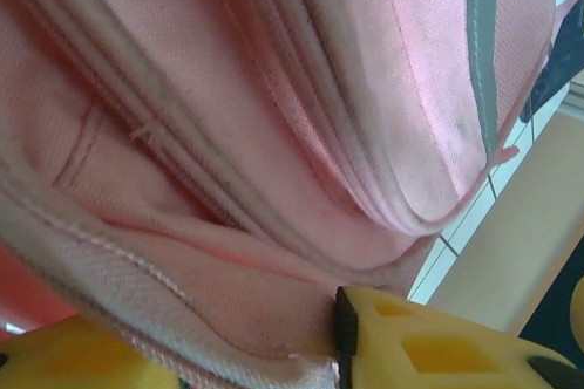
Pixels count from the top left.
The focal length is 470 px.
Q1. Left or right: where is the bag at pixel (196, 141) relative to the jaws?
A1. left

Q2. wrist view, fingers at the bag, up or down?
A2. up

